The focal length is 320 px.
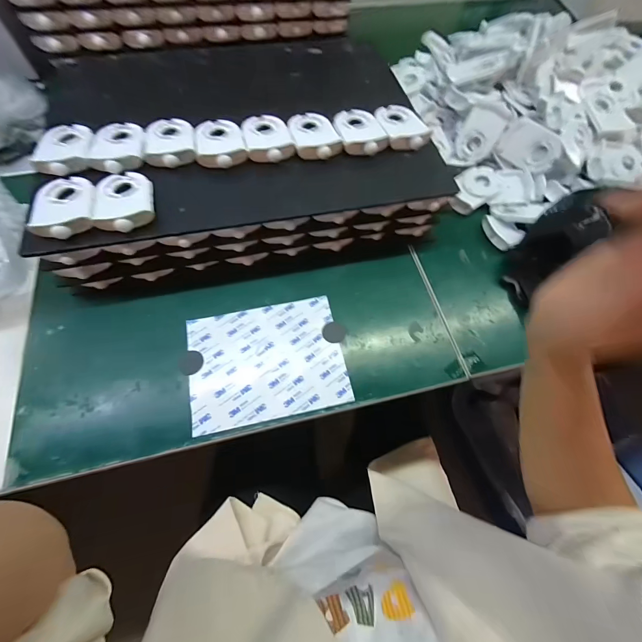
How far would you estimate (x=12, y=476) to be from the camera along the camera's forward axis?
0.990 ft

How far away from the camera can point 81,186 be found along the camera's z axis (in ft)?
1.180

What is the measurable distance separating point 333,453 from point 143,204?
504 millimetres

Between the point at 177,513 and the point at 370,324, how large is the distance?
0.408 metres

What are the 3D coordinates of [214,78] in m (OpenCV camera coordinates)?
(-0.158, -0.360, 0.470)

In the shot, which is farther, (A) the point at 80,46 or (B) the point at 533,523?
(A) the point at 80,46

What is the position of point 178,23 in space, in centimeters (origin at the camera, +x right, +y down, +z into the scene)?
(-22.3, -46.5, 49.4)

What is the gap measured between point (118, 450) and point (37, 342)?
16.8 cm

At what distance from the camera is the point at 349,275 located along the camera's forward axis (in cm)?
42.2

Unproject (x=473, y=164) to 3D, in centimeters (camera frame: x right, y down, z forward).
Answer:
(25.0, -25.7, 51.9)

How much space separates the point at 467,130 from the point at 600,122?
0.696ft

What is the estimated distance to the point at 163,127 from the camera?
40.6 centimetres

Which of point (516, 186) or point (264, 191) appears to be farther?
point (516, 186)

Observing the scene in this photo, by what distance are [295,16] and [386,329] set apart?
21.02 inches

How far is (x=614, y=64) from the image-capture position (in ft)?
1.890

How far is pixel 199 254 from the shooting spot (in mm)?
392

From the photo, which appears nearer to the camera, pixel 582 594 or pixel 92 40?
pixel 582 594

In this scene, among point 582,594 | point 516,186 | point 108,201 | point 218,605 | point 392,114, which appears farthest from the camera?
point 516,186

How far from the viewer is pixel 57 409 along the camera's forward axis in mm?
332

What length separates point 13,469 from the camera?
1.003 feet

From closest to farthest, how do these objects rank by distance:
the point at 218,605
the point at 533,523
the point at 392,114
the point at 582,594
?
the point at 582,594 → the point at 218,605 → the point at 533,523 → the point at 392,114

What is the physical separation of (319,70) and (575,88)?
42.3 cm

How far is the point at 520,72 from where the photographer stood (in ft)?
1.701
